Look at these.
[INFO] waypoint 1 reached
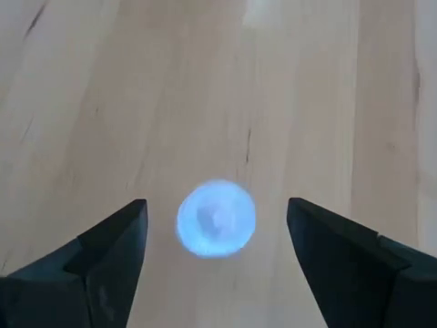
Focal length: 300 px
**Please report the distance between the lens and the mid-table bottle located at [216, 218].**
4.5 in.

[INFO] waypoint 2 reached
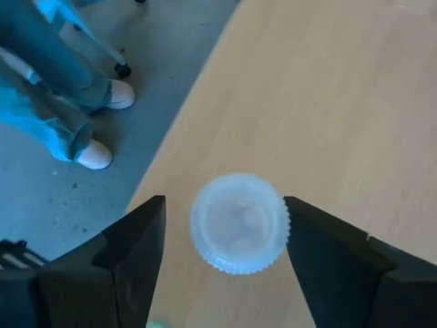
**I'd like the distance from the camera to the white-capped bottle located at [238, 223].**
3.7 in.

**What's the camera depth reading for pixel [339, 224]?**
3.3 in.

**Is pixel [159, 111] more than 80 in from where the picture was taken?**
No.

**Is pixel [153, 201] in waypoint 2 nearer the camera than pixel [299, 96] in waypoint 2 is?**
Yes.

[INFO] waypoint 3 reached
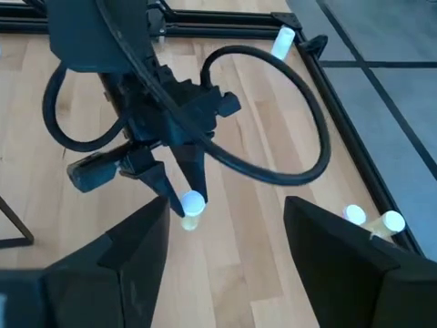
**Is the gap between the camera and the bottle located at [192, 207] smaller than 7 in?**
No.

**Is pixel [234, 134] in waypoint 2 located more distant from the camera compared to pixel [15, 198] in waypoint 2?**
No.

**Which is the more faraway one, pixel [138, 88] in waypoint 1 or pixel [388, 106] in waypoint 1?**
Pixel [388, 106] in waypoint 1.

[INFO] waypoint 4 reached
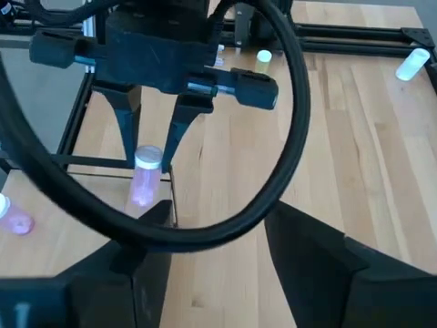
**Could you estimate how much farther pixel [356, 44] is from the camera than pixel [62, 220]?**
14.9 in.

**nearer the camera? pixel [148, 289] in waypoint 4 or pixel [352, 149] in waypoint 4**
Pixel [148, 289] in waypoint 4.

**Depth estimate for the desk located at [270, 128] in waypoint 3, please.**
21.2 in.

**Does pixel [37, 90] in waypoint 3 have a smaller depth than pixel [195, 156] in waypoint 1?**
No.

